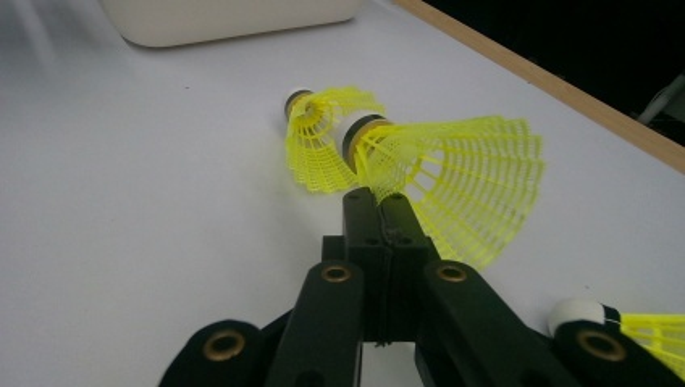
<question>Between point [57, 37] and point [293, 176], which is at greater depth?</question>
<answer>point [57, 37]</answer>
<question>From the viewpoint of this shot, is point [272, 184] under 40 centimetres away?</question>
<answer>yes</answer>
<question>How far back from the lens is point [611, 115]? Measure in centimetres. Digits only.</question>
<answer>37.3</answer>
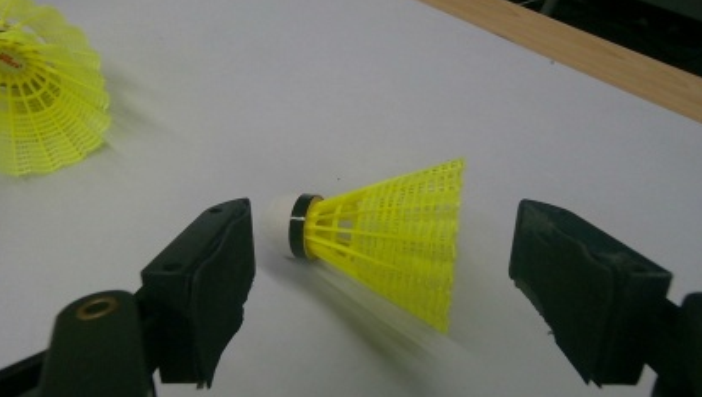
<question>Between point [24, 202] and point [497, 43], which is at greater depth?</question>
<answer>point [497, 43]</answer>
<question>From the viewpoint of this shot, is point [85, 292] under 20 centimetres away?</question>
<answer>yes</answer>
<question>How far back from the lens is point [160, 280]? Measure in centimetres. Digits only.</question>
<answer>6.3</answer>
